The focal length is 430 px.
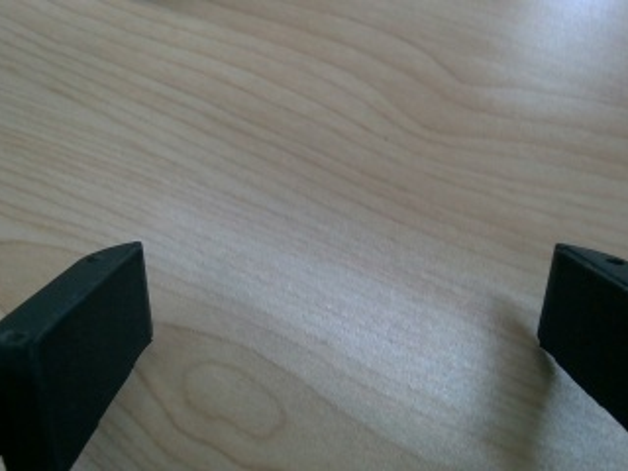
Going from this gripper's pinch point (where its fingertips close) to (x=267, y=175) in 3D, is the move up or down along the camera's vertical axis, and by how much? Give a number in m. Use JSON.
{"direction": "up", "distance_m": 0.026}

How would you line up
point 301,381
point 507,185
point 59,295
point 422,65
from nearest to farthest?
point 59,295
point 301,381
point 507,185
point 422,65

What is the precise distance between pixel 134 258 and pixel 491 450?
83 mm

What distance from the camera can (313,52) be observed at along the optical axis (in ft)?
0.49

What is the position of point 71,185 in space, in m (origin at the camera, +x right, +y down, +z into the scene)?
(-0.071, -0.015, 0.122)

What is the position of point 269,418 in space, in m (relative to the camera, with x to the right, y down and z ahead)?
(-0.010, 0.040, 0.092)

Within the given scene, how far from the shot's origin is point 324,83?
14.2cm

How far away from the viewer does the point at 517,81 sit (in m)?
0.14

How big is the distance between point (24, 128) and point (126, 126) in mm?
33

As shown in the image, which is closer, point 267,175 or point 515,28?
point 267,175

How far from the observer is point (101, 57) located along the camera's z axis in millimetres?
148

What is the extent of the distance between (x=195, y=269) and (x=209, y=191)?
0.080 feet

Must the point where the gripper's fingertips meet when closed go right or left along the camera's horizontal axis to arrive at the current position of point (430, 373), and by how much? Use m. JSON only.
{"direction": "right", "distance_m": 0.020}

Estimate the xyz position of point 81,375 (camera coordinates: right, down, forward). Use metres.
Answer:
(-0.037, 0.022, 0.066)

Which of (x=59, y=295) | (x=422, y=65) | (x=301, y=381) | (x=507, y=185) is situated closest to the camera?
(x=59, y=295)

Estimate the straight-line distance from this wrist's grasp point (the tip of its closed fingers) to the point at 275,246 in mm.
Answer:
18

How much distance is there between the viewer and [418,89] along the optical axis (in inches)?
5.53

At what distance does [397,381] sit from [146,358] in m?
0.06

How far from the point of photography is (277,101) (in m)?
0.14

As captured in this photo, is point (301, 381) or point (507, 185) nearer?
point (301, 381)

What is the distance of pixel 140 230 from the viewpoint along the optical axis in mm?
115

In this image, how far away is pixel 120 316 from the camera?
77mm

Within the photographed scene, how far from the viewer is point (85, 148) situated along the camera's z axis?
12.9cm

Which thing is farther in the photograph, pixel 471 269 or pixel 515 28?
pixel 515 28

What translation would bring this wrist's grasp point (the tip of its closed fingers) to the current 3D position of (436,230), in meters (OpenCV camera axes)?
(0.026, -0.010, 0.003)

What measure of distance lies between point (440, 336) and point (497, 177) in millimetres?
52
